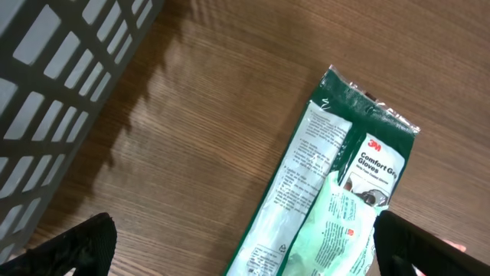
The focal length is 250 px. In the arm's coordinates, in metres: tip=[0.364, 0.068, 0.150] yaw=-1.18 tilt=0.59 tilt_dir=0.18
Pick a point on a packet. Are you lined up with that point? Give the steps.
Packet: pixel (349, 126)
Going straight down, the gripper lands at: (222, 190)
Gap right in the picture ≈ 0.136 m
Gap up in the picture ≈ 0.070 m
Picture right, in the arm's axes = (cos(yaw), sin(yaw)) = (cos(-1.18), sin(-1.18)) = (0.381, -0.925)
Picture up, in the arm's axes = (-sin(yaw), cos(yaw)) = (0.925, 0.381)
Move = gap right × picture right + gap up × picture up = 0.136 × (0.381, -0.925) + 0.070 × (0.925, 0.381) = (0.117, -0.099) m
New position = tip + move = (0.364, 0.068) + (0.117, -0.099) = (0.481, -0.031) m
Distance to move = √(0.117² + (-0.099)²) = 0.153 m
Lined up (within 0.02 m)? 0.153 ≥ 0.02, so no
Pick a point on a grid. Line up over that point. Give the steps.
Grid: pixel (70, 39)
Going straight down, the gripper lands at: (222, 190)
Gap right in the picture ≈ -0.091 m
Gap up in the picture ≈ 0.092 m
Picture right, in the arm's axes = (cos(yaw), sin(yaw)) = (cos(-1.18), sin(-1.18)) = (0.381, -0.925)
Picture up, in the arm's axes = (-sin(yaw), cos(yaw)) = (0.925, 0.381)
Move = gap right × picture right + gap up × picture up = -0.091 × (0.381, -0.925) + 0.092 × (0.925, 0.381) = (0.050, 0.119) m
New position = tip + move = (0.364, 0.068) + (0.050, 0.119) = (0.414, 0.187) m
Distance to move = √(0.050² + 0.119²) = 0.129 m
Already lined up (within 0.02 m)? 0.129 ≥ 0.02, so no
